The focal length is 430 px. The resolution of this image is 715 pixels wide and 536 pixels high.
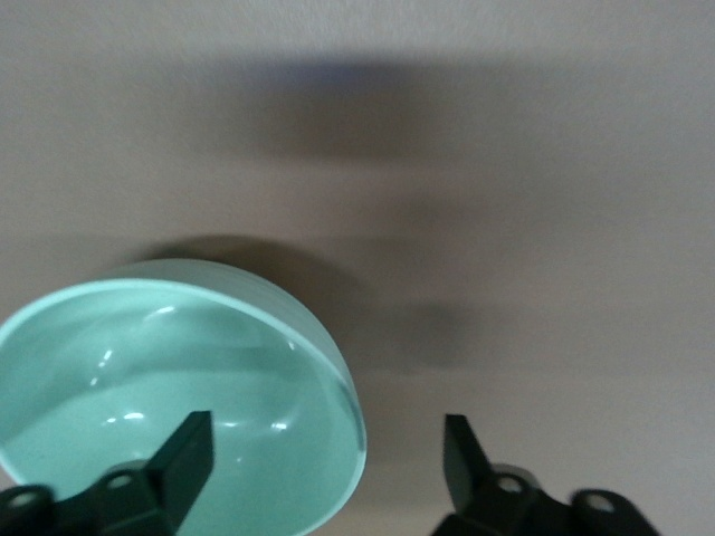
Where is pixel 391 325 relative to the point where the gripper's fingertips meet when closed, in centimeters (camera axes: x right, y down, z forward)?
(2.5, -3.5, 2.8)

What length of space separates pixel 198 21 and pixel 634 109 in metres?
0.152

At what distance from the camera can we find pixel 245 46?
0.143 metres

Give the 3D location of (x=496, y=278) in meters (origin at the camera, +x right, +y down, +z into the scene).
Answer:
(0.057, 0.004, 0.181)

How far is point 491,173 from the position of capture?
16.2 cm

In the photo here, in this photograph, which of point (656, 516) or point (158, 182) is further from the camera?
point (656, 516)

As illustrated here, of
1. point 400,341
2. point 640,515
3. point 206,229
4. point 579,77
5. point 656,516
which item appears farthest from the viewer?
point 656,516

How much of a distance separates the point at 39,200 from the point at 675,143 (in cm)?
24.1

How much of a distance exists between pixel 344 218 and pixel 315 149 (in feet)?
0.094

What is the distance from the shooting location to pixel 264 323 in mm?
185

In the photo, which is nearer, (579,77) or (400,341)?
(579,77)

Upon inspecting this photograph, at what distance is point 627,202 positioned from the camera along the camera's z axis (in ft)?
0.545

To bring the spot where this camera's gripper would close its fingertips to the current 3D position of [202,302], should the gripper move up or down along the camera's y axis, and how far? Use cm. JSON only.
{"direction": "up", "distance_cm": 4.6}

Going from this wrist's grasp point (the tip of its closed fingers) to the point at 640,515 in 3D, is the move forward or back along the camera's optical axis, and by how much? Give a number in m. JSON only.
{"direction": "back", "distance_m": 0.069}

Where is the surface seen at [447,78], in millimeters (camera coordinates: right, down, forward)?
(30, -65, 147)

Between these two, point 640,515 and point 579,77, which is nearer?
point 640,515

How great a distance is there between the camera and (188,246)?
0.175 meters

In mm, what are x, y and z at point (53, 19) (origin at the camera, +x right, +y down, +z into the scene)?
(-100, -82, 140)

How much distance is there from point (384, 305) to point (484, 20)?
112 mm

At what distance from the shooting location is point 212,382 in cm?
19.7

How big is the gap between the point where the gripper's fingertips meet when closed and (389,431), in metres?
0.067

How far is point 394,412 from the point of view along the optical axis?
0.215 metres

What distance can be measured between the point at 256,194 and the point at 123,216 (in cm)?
5.5

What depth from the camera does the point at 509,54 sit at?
14.4 cm

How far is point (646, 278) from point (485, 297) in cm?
6.8

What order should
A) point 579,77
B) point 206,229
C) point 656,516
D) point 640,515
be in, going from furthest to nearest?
1. point 656,516
2. point 206,229
3. point 579,77
4. point 640,515

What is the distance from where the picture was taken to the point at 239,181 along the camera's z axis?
16.4 cm
